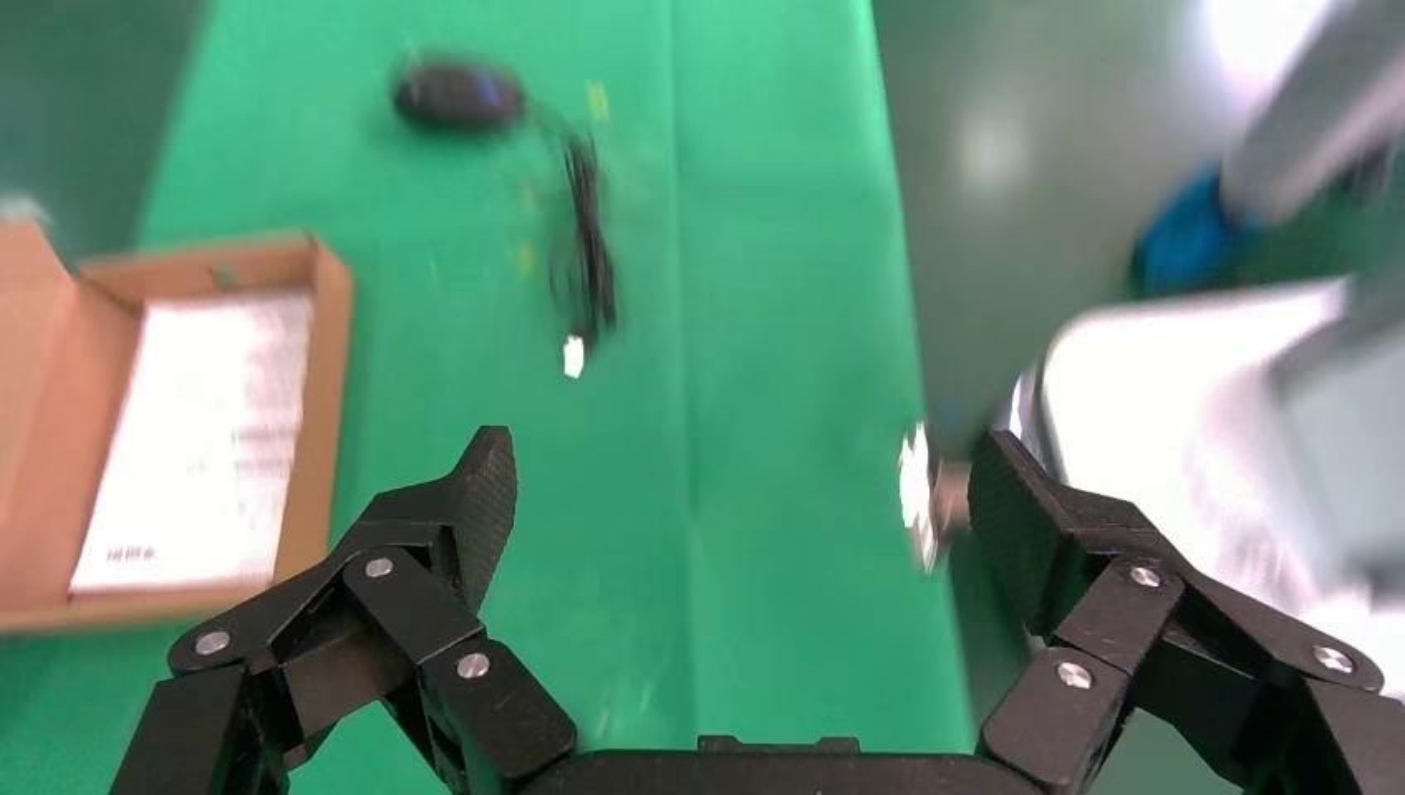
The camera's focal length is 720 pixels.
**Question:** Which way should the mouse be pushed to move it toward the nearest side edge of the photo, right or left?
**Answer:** left

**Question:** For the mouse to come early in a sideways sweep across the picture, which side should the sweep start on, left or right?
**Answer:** left

